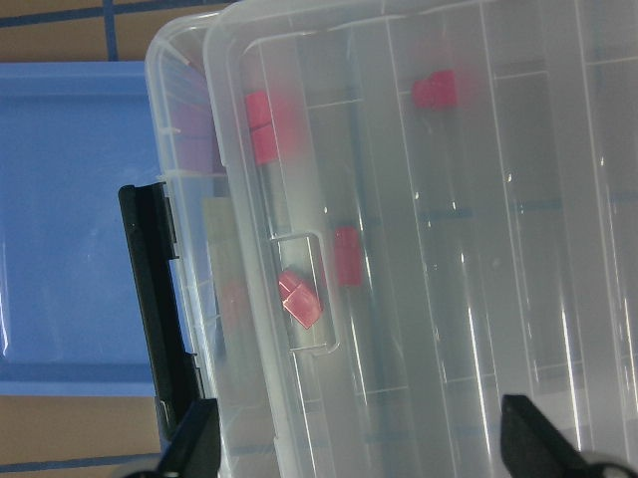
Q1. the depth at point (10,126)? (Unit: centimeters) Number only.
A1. 47.5

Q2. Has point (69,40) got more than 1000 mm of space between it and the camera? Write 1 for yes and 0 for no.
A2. 0

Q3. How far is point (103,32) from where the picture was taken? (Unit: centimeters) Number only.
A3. 46.4

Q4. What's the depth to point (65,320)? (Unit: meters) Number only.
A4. 0.493

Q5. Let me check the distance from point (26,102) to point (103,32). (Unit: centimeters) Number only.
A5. 10.8

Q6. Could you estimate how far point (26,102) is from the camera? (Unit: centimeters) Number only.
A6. 47.2

